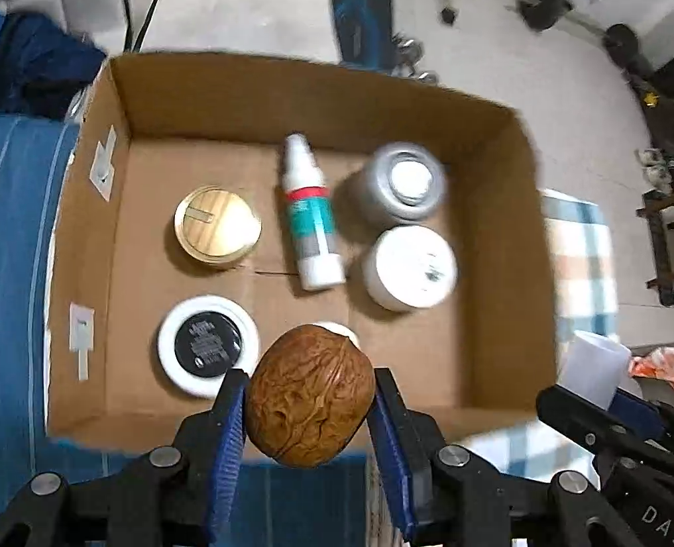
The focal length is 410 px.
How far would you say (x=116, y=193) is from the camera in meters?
0.29

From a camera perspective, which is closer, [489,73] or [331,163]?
[331,163]

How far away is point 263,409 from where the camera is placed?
100mm

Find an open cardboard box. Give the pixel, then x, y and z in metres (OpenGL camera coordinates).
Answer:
(495, 247), at (0.144, 0.023, -0.350)

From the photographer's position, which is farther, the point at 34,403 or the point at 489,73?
the point at 489,73

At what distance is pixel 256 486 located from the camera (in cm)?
29.7

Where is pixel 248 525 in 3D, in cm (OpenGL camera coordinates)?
(-7.0, -21.2, -28.8)

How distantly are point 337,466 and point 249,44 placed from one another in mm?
784

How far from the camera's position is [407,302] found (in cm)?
31.7

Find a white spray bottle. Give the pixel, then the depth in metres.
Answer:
(311, 214), 0.322 metres

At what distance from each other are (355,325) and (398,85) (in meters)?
0.20

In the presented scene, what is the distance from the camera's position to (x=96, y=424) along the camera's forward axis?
223 millimetres

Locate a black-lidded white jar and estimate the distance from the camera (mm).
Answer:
(208,344), 278 mm

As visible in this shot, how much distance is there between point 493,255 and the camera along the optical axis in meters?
0.35

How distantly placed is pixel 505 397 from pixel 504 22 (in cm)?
205.8

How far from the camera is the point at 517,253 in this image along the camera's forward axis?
12.63 inches

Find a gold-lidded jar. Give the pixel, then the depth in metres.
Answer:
(218, 228), 0.296 metres

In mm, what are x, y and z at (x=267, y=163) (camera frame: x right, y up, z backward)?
(-61, 98, -348)

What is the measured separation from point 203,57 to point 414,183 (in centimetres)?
18.9

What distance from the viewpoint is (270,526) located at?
29.3 cm

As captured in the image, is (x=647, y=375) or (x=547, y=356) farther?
(x=647, y=375)

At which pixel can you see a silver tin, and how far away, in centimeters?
[399,184], 31.7 centimeters
